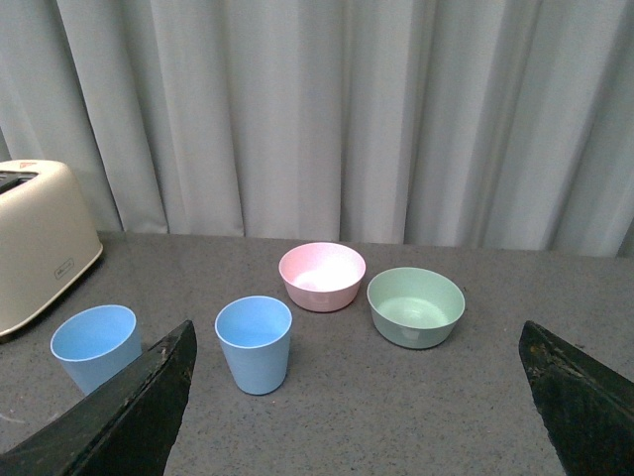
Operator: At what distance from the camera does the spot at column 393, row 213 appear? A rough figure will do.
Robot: around 67 cm
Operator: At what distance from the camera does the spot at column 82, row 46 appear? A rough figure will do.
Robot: around 53 cm
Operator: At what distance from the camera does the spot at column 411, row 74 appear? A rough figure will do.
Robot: around 55 cm
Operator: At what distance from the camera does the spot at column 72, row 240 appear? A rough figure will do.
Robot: around 57 cm
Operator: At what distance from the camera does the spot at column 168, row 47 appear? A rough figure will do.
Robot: around 53 cm
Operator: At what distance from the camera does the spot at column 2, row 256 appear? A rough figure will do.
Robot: around 47 cm
